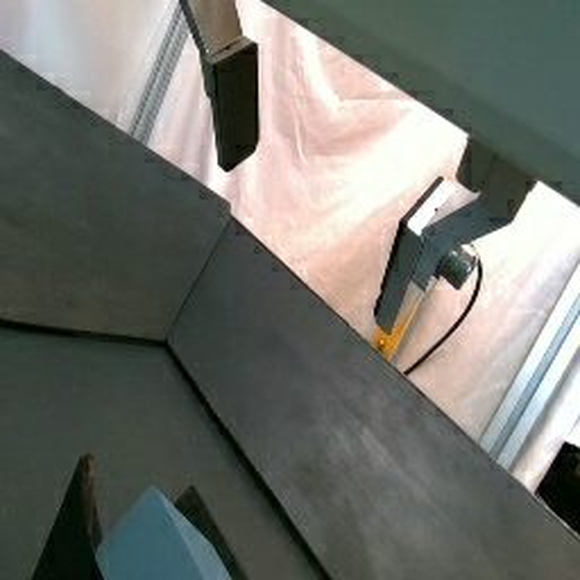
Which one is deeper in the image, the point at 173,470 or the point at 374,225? point at 374,225
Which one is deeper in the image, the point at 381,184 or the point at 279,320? point at 381,184
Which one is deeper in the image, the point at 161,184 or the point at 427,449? point at 161,184
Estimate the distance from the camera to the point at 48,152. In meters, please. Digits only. 0.376
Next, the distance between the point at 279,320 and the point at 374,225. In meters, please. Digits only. 0.222
